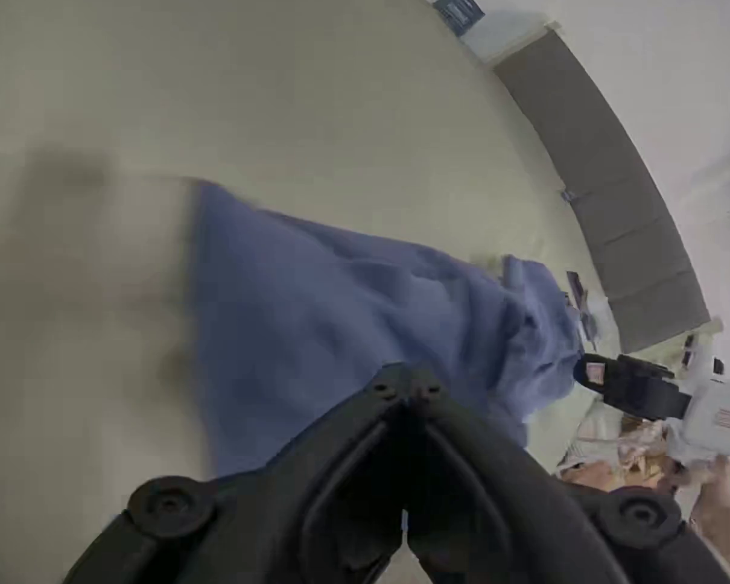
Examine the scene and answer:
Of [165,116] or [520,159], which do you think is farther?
[520,159]

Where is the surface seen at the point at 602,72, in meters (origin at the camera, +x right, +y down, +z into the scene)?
(1.190, -1.070, 1.182)

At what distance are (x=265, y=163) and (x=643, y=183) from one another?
103.4cm

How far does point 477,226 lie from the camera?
37.9 centimetres

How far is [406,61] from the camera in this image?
16.11 inches

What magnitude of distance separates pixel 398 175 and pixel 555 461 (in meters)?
0.40

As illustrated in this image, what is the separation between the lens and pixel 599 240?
819 mm

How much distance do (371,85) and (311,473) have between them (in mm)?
345

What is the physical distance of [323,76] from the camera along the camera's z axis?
250 mm

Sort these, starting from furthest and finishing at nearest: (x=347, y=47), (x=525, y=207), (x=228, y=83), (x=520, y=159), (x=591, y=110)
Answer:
(x=591, y=110)
(x=520, y=159)
(x=525, y=207)
(x=347, y=47)
(x=228, y=83)

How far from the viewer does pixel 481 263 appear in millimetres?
352

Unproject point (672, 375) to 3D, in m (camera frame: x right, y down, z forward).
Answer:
(0.293, 0.101, 0.241)

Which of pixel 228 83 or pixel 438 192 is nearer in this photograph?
pixel 228 83

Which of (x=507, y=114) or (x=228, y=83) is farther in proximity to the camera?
(x=507, y=114)

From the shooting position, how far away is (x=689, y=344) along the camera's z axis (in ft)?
0.77

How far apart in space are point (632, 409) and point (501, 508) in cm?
30.4

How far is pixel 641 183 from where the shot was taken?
72.8 cm

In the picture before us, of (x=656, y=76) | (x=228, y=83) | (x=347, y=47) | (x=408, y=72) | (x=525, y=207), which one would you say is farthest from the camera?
(x=656, y=76)

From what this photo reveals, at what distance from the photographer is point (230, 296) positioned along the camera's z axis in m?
0.14

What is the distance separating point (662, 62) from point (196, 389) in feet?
7.59

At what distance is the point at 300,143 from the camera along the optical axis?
210 mm

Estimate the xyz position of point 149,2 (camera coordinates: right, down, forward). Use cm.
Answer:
(-15.0, -17.2, 13.8)
